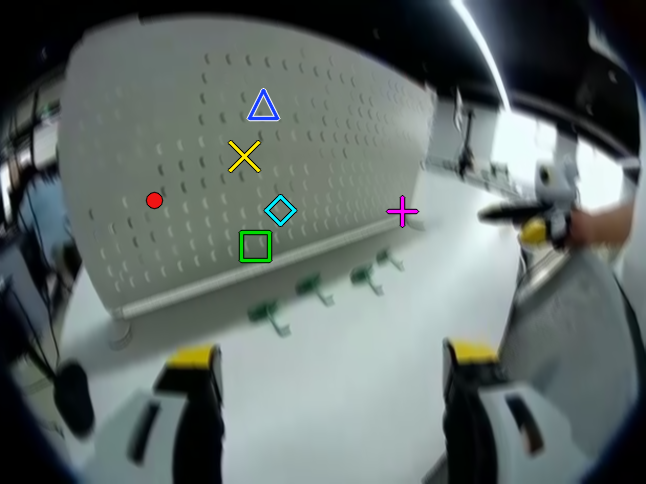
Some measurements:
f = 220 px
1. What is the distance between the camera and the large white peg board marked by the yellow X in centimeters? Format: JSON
{"estimate_cm": 25.6}
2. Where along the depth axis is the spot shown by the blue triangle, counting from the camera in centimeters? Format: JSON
{"estimate_cm": 23.6}
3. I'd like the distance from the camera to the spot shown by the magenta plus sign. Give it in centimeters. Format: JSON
{"estimate_cm": 57.6}
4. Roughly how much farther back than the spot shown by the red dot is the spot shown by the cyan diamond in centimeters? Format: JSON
{"estimate_cm": 12.7}
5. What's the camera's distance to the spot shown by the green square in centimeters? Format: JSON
{"estimate_cm": 32.5}
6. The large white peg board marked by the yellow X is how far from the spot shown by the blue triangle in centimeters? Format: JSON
{"estimate_cm": 7.3}
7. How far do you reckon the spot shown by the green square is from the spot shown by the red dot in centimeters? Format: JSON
{"estimate_cm": 16.6}
